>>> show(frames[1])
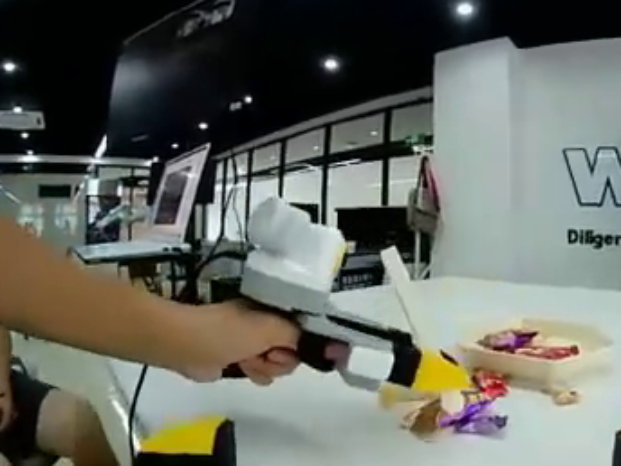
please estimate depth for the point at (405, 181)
387 cm.
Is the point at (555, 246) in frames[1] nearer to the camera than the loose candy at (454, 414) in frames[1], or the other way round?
The loose candy at (454, 414) in frames[1].
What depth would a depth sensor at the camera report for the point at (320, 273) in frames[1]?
26 cm.
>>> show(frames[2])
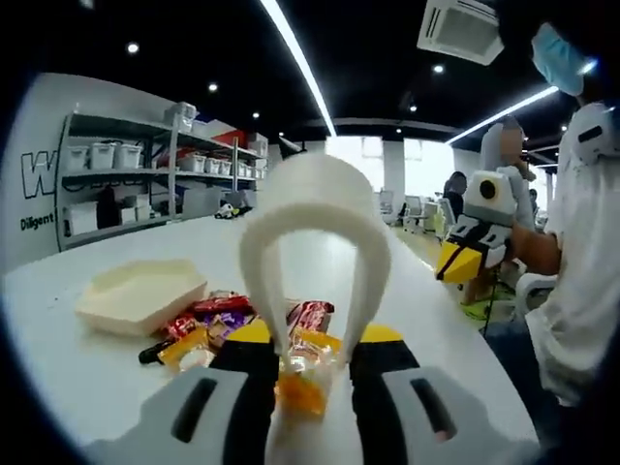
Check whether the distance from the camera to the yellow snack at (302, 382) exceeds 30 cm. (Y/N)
N.
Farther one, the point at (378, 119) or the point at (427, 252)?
The point at (378, 119).
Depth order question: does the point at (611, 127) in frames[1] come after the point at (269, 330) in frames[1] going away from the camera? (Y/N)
Y.
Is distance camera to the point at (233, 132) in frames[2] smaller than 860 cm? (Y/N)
Y.
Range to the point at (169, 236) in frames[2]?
64 cm.
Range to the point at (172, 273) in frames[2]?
27 cm.
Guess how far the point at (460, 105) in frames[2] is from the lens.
273 cm.
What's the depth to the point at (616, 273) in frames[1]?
199 cm.
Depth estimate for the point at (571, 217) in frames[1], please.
226 cm.
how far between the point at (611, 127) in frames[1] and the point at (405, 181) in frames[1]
218 cm.
